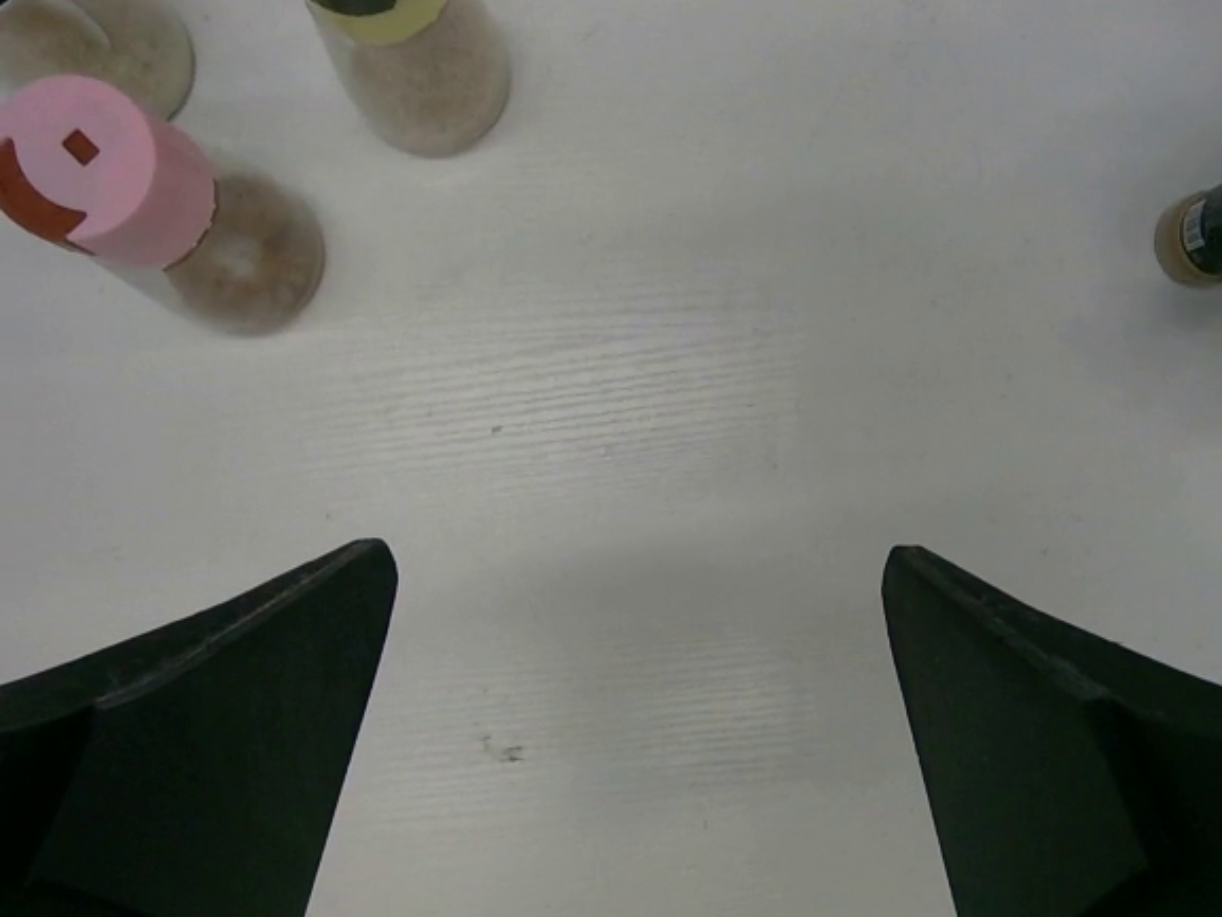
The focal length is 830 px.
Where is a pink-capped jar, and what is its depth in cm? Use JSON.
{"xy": [96, 168], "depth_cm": 22.2}
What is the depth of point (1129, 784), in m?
0.071
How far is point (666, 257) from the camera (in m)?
0.336
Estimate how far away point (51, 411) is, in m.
0.323
